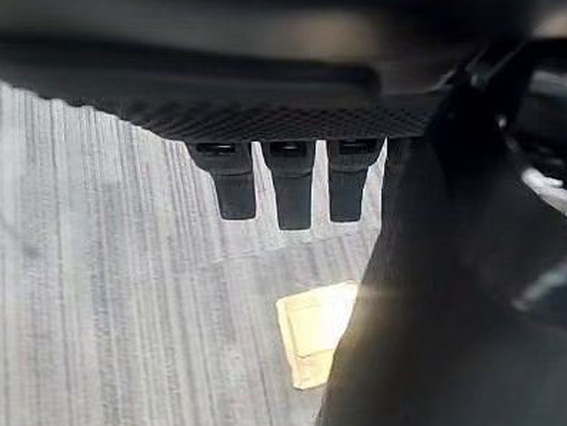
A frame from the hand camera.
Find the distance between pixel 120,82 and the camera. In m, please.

approximately 0.06 m

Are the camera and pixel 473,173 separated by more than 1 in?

yep

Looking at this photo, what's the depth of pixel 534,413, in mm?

approximately 63 mm

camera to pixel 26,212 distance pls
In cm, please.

approximately 66 cm

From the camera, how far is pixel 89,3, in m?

approximately 0.05 m

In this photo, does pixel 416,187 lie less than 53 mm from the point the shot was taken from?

nope

